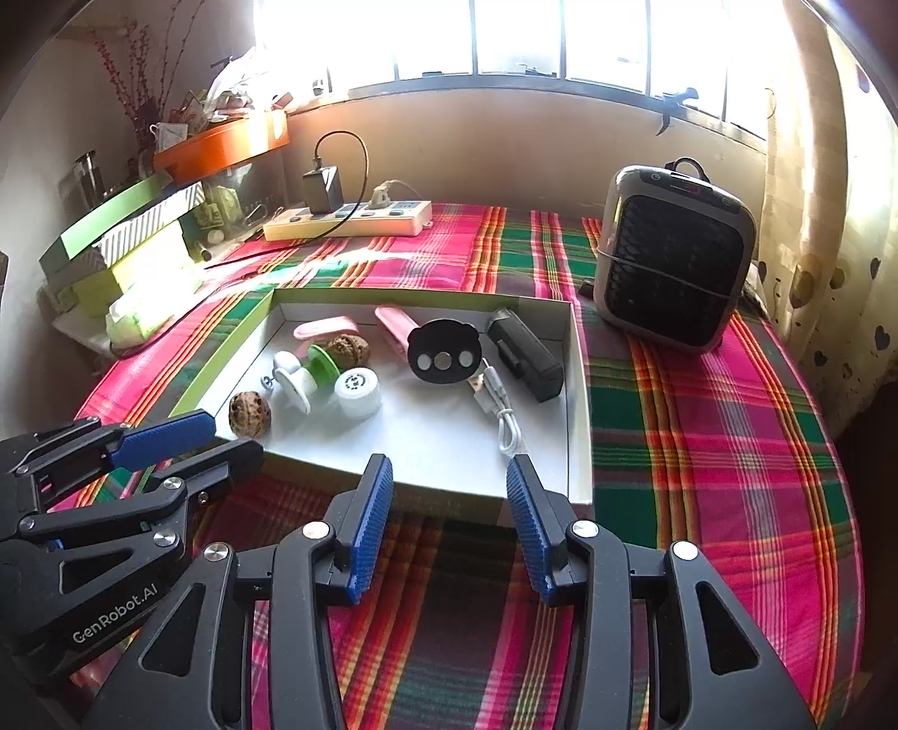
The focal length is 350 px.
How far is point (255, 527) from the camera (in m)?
0.157
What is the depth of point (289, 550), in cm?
6.8
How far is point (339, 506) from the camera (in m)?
0.089
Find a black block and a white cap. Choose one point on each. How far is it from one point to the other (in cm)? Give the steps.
Black block: at (527, 353), depth ≈ 20.1 cm
White cap: at (357, 391), depth ≈ 19.8 cm
Difference in the image plane ≈ 10.3 cm
Depth difference = 20.1 - 19.8 = 0.3 cm
Distance = √(difference in the image plane² + depth difference²) = √(10.3² + 0.3²) = 10.3 cm
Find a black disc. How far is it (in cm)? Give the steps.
Location: (443, 350)
Edges: (407, 355), (481, 348)
Apparent size = √((481 - 407)² + (355 - 348)²) = 74 px
Actual size ≈ 4.7 cm
Distance = focal length × actual size / apparent size = 350 × 4.7 / 74 = 22.2 cm
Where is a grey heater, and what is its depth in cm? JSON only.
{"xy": [673, 256], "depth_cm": 18.9}
